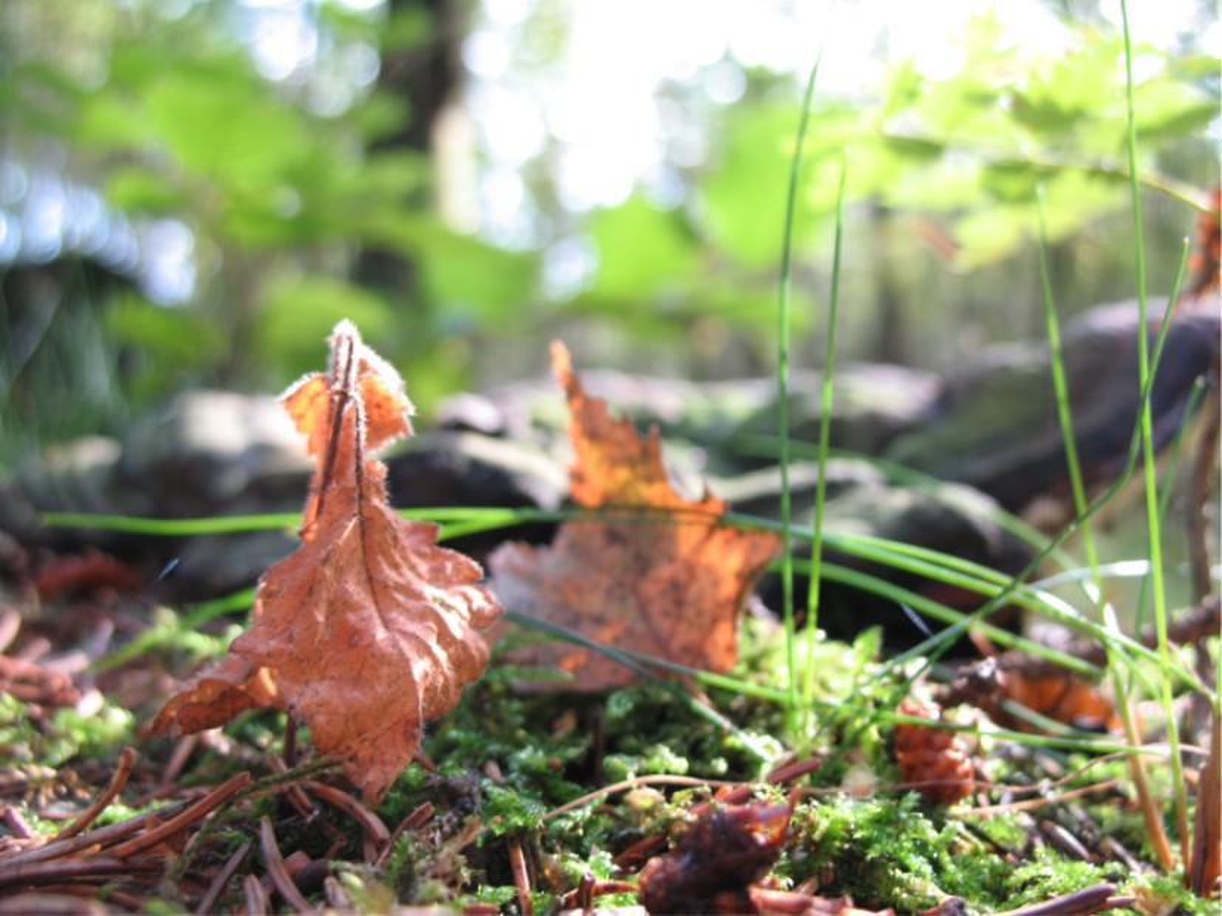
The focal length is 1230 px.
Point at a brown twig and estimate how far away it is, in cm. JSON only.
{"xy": [1203, 494], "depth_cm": 15.4}
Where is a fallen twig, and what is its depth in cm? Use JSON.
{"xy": [185, 816], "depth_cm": 11.4}
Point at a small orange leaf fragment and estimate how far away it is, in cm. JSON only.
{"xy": [353, 597], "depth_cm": 11.5}
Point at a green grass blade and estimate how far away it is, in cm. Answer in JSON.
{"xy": [782, 380], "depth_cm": 12.9}
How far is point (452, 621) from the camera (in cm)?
11.7
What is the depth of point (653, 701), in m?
0.149
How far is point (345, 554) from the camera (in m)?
0.117
